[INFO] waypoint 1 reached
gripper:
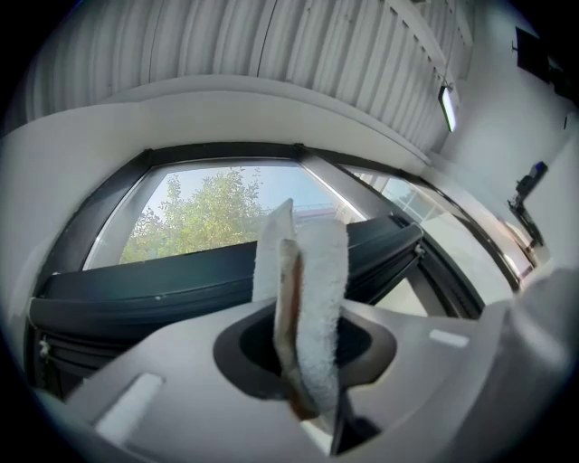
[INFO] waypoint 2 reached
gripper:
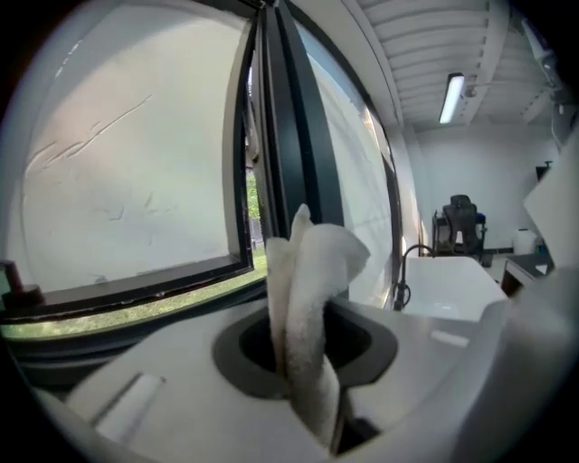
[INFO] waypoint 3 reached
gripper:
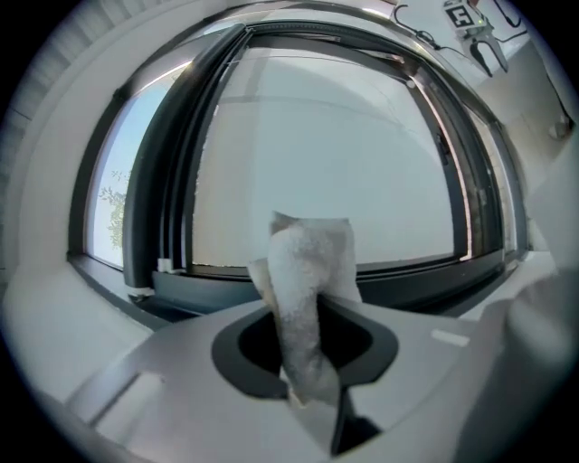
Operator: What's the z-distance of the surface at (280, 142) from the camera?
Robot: About 21.1 centimeters
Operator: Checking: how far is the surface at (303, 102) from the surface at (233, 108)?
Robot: About 14.3 centimeters
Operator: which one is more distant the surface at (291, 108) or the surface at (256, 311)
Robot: The surface at (291, 108)
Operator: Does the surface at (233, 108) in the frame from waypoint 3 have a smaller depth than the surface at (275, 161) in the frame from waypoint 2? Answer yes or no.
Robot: No
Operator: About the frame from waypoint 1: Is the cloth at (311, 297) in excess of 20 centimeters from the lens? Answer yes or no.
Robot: No
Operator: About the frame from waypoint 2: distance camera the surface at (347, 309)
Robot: About 7.0 centimeters
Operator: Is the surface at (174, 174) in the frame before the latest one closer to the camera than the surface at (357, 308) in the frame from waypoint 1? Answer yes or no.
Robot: No
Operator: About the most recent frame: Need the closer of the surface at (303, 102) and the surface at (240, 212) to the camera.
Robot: The surface at (240, 212)
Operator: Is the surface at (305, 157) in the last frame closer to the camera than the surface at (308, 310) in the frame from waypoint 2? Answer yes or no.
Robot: No
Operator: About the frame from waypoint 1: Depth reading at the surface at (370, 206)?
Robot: About 41.5 centimeters
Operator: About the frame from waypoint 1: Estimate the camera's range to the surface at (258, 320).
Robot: About 6.6 centimeters
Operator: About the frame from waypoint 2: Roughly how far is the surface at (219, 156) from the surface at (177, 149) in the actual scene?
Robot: About 6.4 centimeters
